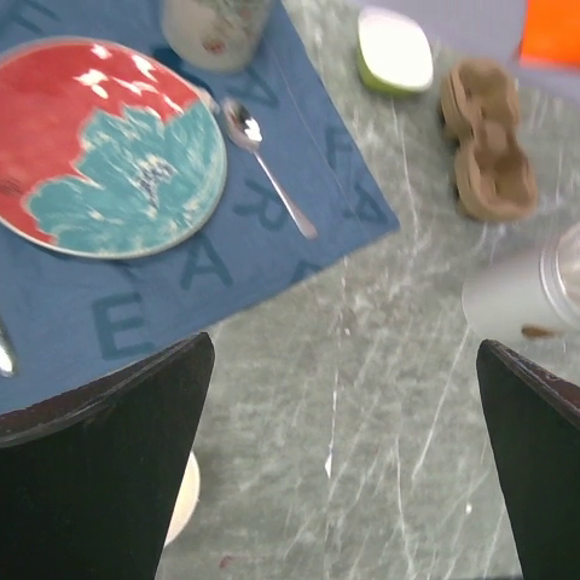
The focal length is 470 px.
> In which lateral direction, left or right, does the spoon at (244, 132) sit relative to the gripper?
Left for the spoon at (244, 132).
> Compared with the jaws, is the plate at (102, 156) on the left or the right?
Should be left.
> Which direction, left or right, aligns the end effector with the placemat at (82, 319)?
Looks like left.
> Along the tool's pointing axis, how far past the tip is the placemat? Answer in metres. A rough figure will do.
0.16m along the approach axis.
